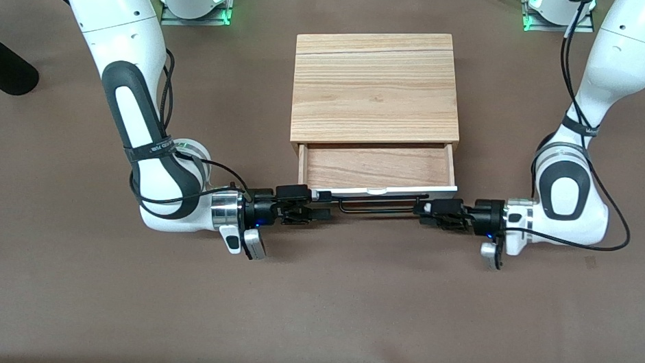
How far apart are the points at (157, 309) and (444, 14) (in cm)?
105.7
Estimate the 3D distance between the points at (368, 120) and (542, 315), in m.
0.589
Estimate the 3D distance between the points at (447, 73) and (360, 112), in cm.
20.7
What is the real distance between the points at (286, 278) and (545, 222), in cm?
57.9
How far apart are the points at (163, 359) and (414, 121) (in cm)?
75.1
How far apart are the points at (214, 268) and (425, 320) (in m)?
0.500
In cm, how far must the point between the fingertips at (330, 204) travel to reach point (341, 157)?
13.3
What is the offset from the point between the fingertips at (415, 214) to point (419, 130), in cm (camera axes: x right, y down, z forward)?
0.7, -17.6, -2.0
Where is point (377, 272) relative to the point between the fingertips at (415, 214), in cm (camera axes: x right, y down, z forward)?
-8.0, 14.3, 10.0
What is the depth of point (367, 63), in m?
0.974
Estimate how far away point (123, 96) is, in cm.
66.8
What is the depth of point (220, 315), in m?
1.010
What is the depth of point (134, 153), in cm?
69.0
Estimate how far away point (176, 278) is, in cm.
103.7
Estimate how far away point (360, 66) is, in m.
0.970
